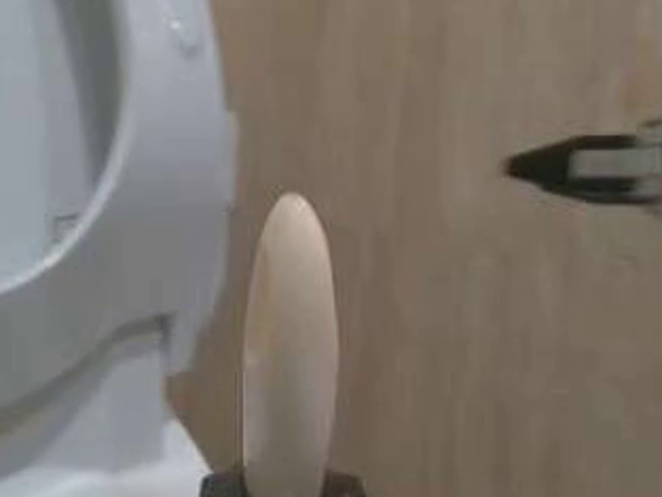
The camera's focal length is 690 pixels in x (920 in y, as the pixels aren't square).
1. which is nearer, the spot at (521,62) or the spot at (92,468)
The spot at (92,468)
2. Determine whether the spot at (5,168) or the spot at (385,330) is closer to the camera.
The spot at (5,168)
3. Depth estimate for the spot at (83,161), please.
~0.453 m
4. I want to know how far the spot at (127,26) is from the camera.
~0.426 m
